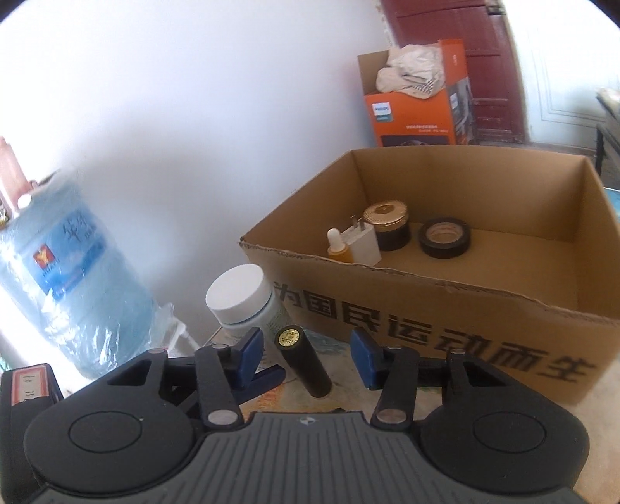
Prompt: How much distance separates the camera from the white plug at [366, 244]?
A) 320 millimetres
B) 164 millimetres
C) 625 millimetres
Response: A) 320 millimetres

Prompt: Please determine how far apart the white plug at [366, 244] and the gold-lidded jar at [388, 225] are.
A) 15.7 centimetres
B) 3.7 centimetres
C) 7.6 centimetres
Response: B) 3.7 centimetres

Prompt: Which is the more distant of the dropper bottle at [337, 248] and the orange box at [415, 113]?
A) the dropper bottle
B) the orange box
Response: B) the orange box

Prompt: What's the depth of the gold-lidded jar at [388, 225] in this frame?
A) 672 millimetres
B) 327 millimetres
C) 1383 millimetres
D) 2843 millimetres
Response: B) 327 millimetres

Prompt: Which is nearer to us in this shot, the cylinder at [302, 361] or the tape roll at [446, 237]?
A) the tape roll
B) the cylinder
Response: B) the cylinder

